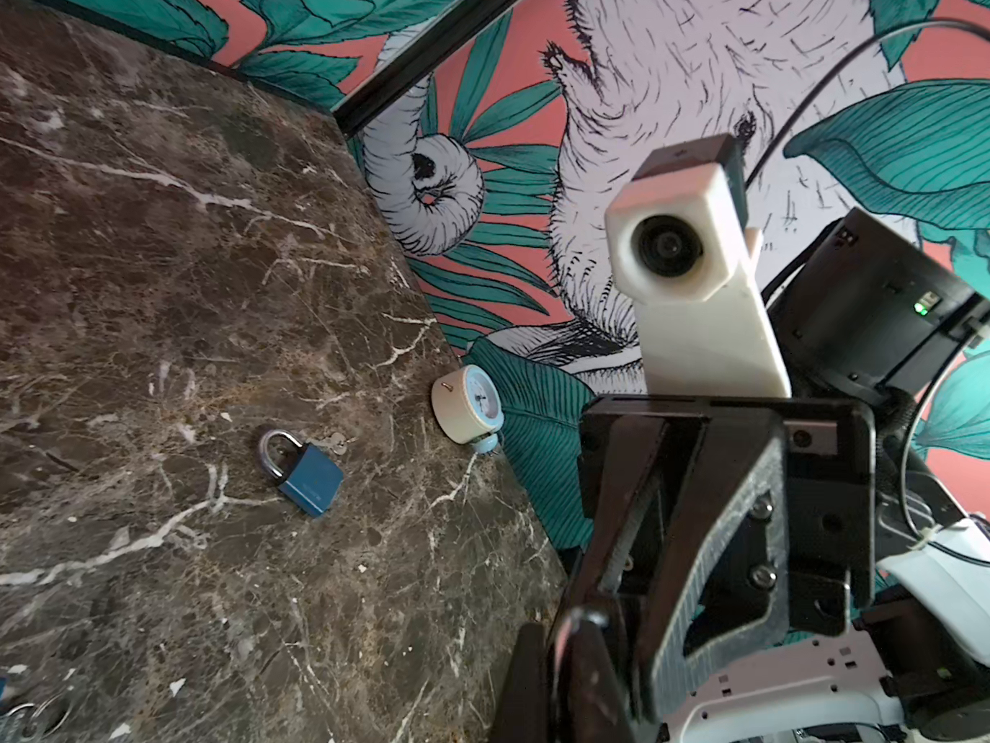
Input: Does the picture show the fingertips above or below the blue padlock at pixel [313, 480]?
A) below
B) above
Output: A
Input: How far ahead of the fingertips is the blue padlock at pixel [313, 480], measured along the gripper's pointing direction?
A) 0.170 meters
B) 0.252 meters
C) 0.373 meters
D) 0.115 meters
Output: B
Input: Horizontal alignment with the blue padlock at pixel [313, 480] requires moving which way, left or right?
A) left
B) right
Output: A
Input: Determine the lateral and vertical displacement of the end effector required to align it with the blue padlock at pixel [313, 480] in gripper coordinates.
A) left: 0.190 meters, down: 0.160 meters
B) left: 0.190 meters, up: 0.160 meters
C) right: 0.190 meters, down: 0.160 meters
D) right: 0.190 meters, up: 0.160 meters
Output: A
